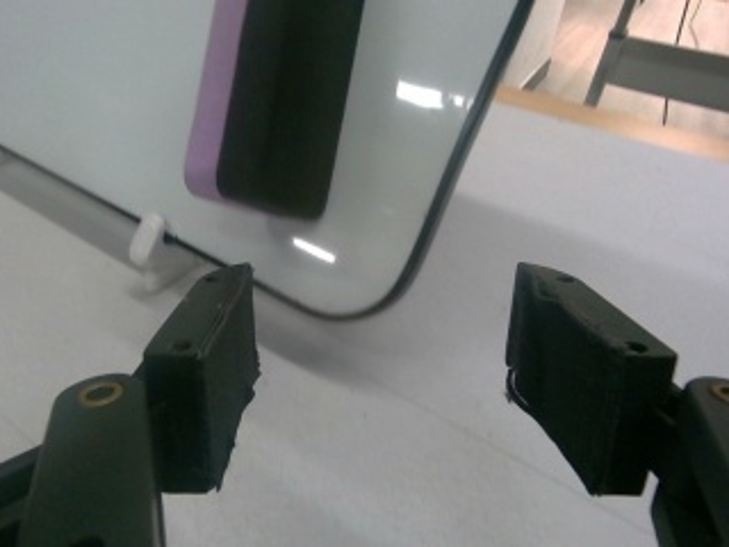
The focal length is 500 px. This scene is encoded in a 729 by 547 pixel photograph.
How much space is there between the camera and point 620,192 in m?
0.317

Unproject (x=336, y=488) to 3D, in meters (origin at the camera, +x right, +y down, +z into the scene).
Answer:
(-0.010, 0.072, 0.165)

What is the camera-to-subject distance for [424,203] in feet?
0.575

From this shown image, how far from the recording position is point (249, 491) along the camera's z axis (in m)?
0.162

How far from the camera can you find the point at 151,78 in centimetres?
22.3

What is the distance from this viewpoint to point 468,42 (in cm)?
17.3

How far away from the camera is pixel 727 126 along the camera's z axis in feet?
4.987

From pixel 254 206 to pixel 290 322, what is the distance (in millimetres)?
69

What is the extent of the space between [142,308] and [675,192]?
0.320 m

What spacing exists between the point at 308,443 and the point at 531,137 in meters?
0.285

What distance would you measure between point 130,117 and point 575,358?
22.2 centimetres

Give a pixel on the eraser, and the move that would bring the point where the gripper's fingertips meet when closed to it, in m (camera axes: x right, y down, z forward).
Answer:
(272, 103), offset (-0.033, -0.061, 0.046)

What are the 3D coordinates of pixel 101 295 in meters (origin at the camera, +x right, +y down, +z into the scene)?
(-0.121, 0.010, 0.222)

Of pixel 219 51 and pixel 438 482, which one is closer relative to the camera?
pixel 219 51

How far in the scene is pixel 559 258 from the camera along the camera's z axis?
26.5 centimetres

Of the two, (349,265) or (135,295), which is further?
(135,295)

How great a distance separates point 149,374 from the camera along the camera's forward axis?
6.9 centimetres

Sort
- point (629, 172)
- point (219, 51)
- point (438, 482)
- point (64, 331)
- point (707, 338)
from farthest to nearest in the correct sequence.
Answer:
point (629, 172) → point (707, 338) → point (64, 331) → point (438, 482) → point (219, 51)
